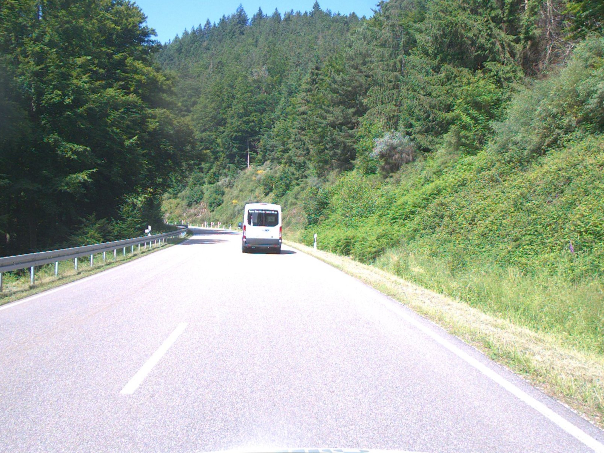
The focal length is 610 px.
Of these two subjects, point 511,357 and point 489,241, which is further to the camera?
point 489,241

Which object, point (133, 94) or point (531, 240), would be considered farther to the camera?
point (133, 94)

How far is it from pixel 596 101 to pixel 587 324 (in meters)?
12.1

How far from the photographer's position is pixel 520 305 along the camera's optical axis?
1254cm

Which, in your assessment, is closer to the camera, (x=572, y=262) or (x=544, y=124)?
(x=572, y=262)

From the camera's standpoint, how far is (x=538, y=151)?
23.6m

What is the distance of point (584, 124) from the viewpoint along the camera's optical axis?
21293 millimetres

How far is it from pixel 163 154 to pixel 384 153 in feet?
121

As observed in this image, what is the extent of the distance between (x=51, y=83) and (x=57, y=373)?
2019 inches

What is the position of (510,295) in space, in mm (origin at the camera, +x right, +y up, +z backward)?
(4369, -1387, -12911)

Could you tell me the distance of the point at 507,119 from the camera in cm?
2787

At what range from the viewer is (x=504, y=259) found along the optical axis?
15.7 meters

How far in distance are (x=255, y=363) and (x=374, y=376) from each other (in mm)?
1407

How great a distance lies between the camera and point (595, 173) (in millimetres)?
16245

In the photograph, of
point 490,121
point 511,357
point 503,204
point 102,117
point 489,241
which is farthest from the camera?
point 102,117

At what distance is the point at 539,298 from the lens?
491 inches

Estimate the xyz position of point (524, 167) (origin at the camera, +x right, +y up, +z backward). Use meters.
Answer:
(8.57, 2.16, -23.65)

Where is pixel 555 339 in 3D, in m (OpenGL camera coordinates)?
(3.78, -1.61, -9.19)

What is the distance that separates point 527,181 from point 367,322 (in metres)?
11.9

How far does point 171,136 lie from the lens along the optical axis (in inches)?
2845

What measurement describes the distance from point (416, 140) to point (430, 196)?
1729 cm

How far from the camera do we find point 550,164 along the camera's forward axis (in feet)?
62.1

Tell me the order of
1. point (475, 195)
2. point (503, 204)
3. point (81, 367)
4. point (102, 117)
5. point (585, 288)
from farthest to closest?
1. point (102, 117)
2. point (475, 195)
3. point (503, 204)
4. point (585, 288)
5. point (81, 367)
